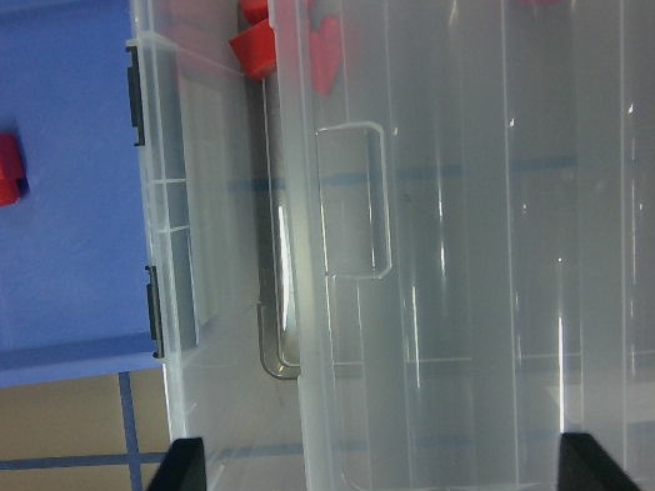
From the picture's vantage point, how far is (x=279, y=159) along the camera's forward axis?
475mm

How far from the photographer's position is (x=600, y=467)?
125 millimetres

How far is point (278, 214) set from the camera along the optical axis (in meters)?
0.48

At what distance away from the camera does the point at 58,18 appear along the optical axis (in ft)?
1.54

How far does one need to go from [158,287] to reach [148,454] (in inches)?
10.40

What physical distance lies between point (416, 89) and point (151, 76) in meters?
0.23

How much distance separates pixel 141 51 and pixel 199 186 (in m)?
0.09

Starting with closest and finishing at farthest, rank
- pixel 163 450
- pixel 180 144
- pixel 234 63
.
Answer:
1. pixel 180 144
2. pixel 234 63
3. pixel 163 450

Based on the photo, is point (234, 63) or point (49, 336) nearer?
point (234, 63)

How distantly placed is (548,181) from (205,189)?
273 mm

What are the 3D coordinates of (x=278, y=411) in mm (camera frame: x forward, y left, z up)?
(502, 43, -144)

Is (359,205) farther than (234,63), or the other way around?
(359,205)

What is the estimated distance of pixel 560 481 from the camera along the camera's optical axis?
145 mm

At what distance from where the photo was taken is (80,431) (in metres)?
0.52

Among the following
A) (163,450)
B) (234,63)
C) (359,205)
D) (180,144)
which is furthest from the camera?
(163,450)

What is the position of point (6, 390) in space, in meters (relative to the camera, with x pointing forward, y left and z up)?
(0.516, 0.283, -0.128)

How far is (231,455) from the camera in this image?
1.312 feet

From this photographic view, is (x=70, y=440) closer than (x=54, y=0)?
No

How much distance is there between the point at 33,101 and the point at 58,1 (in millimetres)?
83

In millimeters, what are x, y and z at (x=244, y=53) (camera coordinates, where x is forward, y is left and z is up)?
(428, 61, 142)

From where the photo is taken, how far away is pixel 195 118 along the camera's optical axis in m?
0.35

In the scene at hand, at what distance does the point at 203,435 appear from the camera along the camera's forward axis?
349 millimetres

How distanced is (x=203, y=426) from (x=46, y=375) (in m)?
0.21
